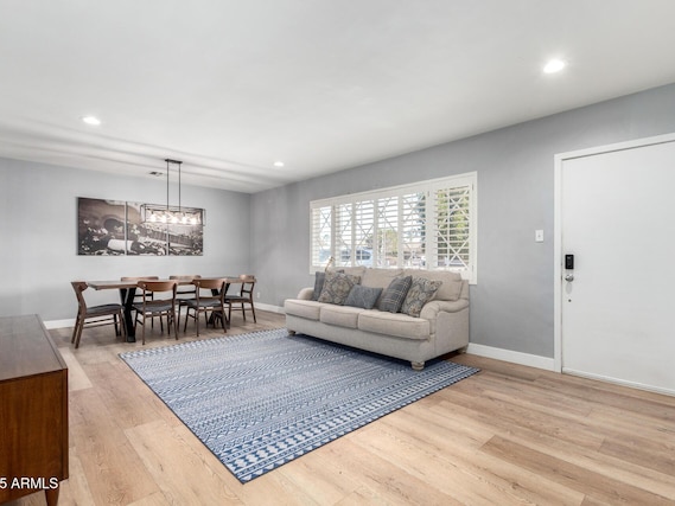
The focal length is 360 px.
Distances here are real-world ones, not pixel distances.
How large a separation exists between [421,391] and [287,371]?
1.32m

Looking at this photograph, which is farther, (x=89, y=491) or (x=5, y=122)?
(x=5, y=122)

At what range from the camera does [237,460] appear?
202 cm

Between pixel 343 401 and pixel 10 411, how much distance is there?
6.48 feet

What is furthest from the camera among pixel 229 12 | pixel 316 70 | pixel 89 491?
pixel 316 70

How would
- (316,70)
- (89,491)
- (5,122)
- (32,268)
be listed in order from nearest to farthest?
1. (89,491)
2. (316,70)
3. (5,122)
4. (32,268)

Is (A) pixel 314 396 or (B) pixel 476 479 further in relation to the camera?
(A) pixel 314 396

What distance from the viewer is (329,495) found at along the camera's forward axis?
1.71 metres

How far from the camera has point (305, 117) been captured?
372 cm

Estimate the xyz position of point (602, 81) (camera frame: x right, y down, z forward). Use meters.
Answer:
(2.13, -1.38, 2.79)

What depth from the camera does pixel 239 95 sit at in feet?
10.6

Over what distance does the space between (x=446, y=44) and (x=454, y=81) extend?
547mm

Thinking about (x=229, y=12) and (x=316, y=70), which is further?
(x=316, y=70)

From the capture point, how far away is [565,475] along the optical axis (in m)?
1.82

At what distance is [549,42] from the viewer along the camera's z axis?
2.30m

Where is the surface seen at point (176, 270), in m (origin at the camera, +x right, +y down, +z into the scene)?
(-3.06, 0.34, 7.03)

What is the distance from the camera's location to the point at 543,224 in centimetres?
355

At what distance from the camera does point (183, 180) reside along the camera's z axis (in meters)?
6.84

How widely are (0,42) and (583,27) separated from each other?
12.2ft

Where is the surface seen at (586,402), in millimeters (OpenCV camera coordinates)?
(1961, 1174, 2740)

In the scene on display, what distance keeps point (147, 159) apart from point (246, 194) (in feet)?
9.24

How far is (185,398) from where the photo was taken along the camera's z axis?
2906mm

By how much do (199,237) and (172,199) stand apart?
2.86 feet
